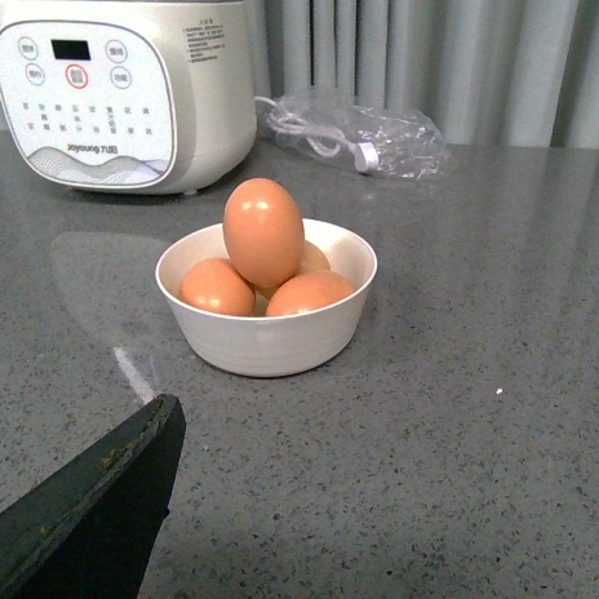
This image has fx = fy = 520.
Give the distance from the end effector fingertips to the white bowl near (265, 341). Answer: 15.0 cm
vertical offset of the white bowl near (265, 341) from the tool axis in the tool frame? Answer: down 7.1 cm
